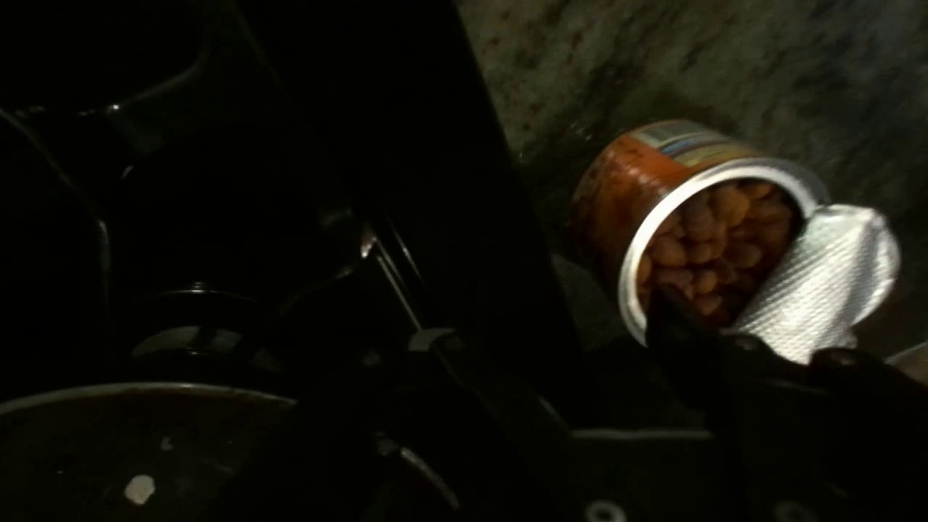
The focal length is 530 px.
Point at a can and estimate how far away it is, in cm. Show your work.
Location: (671, 158)
Endpoints: (595, 268), (752, 147)
Apparent size = √((752 - 595)² + (268 - 147)²) = 198 px
Actual size ≈ 7.3 cm
Distance = focal length × actual size / apparent size = 530 × 7.3 / 198 = 19.5 cm
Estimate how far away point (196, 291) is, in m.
0.214
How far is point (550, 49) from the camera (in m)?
0.215
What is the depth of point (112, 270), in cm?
16.9
